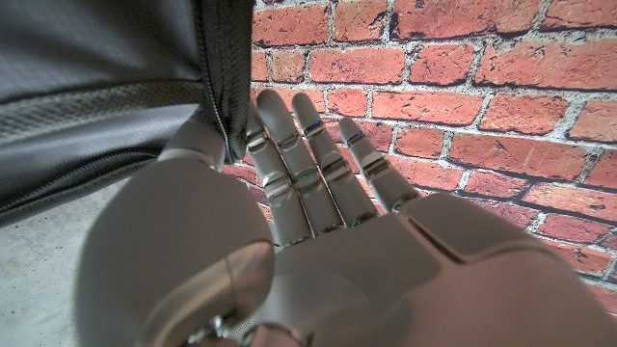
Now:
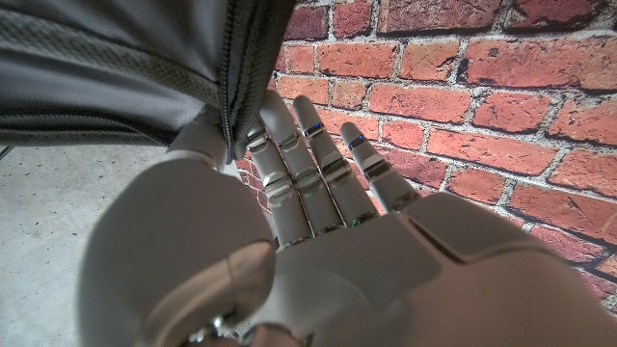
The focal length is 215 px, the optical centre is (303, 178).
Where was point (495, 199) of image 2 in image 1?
[437, 153]
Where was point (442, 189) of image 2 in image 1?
[391, 152]
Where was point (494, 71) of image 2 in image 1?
[422, 24]
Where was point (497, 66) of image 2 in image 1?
[425, 17]
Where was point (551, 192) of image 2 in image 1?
[483, 138]
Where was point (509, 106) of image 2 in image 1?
[440, 59]
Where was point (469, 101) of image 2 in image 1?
[404, 58]
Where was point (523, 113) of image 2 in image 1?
[452, 64]
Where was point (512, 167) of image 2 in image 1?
[448, 119]
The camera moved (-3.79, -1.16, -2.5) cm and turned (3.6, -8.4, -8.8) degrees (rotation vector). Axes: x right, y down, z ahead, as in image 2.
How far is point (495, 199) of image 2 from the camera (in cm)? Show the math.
In image 1: (437, 153)
Lens distortion: small
Without the rotation = (437, 153) rotated by (-3.6, 8.4, 8.8) degrees = (487, 190)
Shift in y = 190 - 199 = -9 px, too small to triangulate
Estimated depth ~ 42.0 cm
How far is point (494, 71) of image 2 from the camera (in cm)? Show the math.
In image 1: (422, 24)
Lens distortion: small, but non-square pixels can throw off triangulation
Estimated depth ~ 34.0 cm
